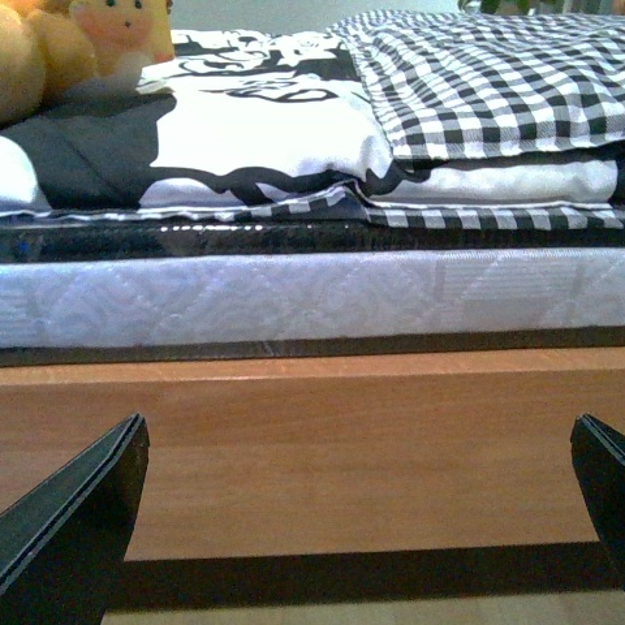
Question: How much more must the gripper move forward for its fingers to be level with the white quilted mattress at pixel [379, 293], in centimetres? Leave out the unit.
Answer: 20.4

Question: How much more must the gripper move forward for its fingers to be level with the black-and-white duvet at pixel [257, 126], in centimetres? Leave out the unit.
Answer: 25.7

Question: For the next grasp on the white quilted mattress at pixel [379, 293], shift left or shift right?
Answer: right

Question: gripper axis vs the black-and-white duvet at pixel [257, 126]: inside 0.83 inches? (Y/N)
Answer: N

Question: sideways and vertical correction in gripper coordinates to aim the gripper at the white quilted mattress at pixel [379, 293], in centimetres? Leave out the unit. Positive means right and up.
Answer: [3.1, -7.5]

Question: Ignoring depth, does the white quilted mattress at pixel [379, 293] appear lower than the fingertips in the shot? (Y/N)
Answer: N

